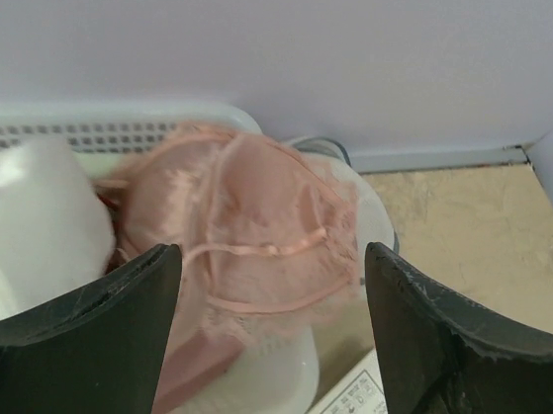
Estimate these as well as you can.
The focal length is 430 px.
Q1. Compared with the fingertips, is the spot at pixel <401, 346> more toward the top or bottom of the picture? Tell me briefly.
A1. The spot at pixel <401, 346> is nearer the bottom of the picture than the fingertips.

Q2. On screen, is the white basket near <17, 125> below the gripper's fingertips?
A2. No.

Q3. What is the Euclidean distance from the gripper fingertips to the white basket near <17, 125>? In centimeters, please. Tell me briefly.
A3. About 28.7 cm straight-line.

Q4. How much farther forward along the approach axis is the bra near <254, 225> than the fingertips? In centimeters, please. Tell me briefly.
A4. Approx. 10.3 cm.

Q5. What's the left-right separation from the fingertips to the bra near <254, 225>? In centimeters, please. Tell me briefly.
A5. 2.1 cm to the left, roughly.

